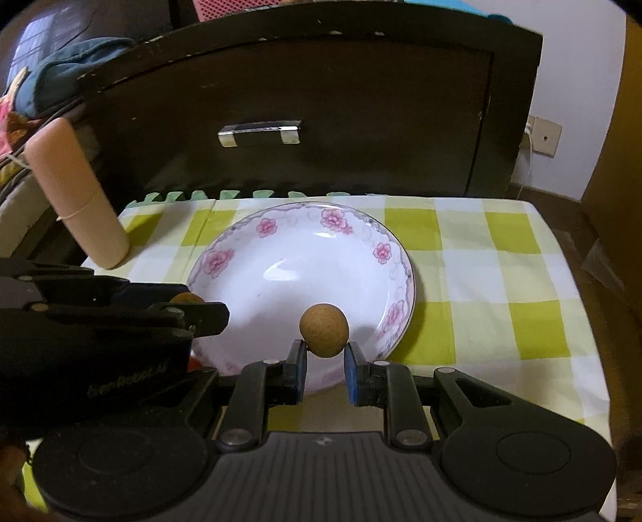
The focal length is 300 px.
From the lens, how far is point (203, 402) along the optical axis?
0.072m

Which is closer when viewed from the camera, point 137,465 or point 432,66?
point 137,465

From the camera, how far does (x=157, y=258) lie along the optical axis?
11.89 inches

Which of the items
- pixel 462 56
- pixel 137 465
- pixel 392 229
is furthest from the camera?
pixel 392 229

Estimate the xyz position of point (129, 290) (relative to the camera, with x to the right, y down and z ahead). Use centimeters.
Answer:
(-11.2, 0.6, 14.6)

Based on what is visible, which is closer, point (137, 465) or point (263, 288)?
point (137, 465)

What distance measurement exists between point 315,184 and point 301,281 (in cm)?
13.6

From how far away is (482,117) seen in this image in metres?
0.230

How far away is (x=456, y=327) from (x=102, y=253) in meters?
0.371

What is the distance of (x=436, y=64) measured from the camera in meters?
0.201

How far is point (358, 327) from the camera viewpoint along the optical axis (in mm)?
224

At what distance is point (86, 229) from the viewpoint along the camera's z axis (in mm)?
243

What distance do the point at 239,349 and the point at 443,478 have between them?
19.7 cm

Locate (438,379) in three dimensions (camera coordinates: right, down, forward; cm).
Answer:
(3.5, 3.1, 8.3)

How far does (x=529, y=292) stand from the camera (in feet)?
0.743

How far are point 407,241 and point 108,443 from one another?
277 millimetres

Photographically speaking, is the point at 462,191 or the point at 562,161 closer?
the point at 462,191

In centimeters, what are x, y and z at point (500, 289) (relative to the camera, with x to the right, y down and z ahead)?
(15.8, 1.0, 23.4)

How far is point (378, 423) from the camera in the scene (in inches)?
7.31

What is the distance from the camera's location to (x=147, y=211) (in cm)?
35.7

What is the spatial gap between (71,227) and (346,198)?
1.028 ft

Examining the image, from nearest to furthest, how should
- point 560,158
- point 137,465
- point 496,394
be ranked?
point 137,465 < point 496,394 < point 560,158

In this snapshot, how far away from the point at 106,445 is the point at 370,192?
331 mm
